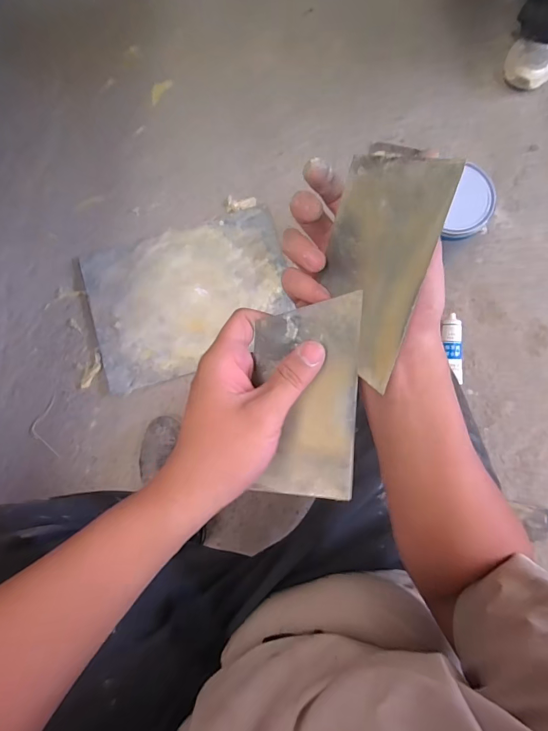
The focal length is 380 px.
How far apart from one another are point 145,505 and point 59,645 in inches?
3.54

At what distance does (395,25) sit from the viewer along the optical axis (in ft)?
3.104

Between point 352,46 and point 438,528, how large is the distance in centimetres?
111.2

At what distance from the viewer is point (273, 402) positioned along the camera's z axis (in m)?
0.237

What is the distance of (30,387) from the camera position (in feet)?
2.832

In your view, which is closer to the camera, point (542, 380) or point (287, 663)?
point (287, 663)

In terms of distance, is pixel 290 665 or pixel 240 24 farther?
pixel 240 24

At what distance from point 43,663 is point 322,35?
1.248 metres

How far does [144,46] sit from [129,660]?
1.235 m

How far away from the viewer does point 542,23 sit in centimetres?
80.6

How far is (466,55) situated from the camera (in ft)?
3.092

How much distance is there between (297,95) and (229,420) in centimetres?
98.6

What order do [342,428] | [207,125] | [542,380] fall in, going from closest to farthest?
[342,428] → [542,380] → [207,125]

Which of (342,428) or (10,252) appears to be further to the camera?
(10,252)

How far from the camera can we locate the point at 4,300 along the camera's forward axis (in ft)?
2.963

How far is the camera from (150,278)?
2.856 feet

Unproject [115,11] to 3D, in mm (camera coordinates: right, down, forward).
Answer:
(-397, -886, 953)

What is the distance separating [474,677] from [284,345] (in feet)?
0.885

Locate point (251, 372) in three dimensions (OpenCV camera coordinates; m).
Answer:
(-0.016, 0.005, 0.269)

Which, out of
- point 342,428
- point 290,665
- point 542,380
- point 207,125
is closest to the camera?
point 342,428

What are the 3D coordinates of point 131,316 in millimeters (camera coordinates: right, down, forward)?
(-325, -112, 869)

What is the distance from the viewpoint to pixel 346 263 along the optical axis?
26.6 centimetres

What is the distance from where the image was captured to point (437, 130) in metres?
0.919
